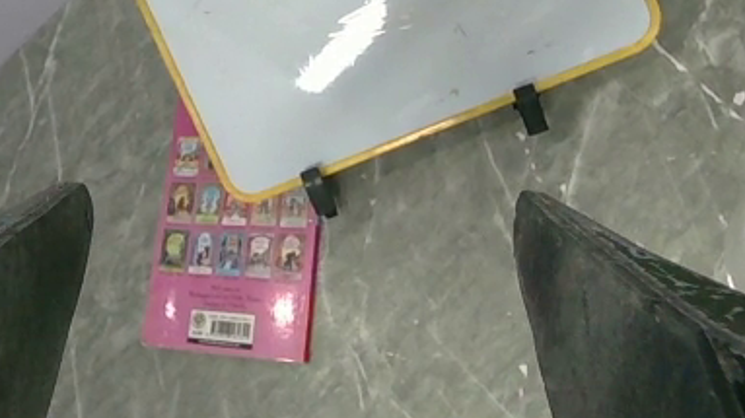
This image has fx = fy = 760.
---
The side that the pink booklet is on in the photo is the left.
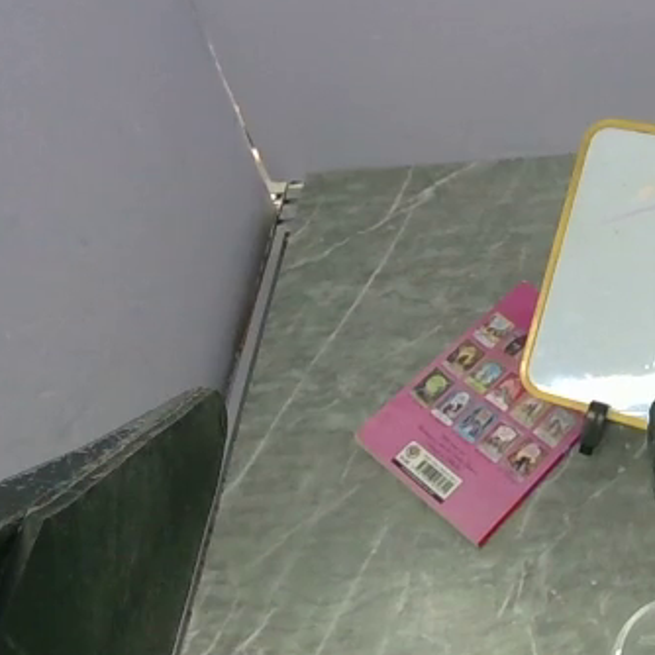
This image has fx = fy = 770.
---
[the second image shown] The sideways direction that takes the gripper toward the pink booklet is right.
